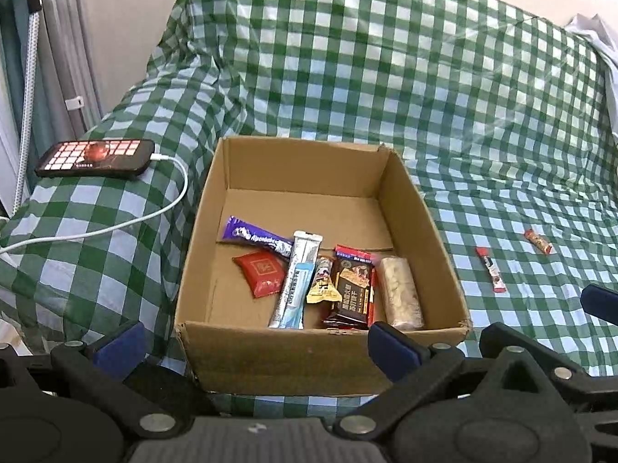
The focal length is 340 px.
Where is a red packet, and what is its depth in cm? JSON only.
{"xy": [263, 275], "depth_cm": 42.7}
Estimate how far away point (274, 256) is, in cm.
45.7
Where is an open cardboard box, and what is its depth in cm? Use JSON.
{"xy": [306, 357], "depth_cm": 29.4}
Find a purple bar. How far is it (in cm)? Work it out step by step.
Position in the image: (255, 238)
Edges: (224, 227), (291, 247)
Size in the image = sqrt((291 - 224)^2 + (247 - 227)^2) = 70 px
Actual size ≈ 9.4 cm
Depth = focal length * actual size / size in the image = 340 * 9.4 / 70 = 45.7 cm
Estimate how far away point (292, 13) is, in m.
0.63
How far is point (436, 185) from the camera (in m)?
0.64
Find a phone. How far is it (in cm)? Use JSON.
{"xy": [95, 158], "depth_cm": 38.6}
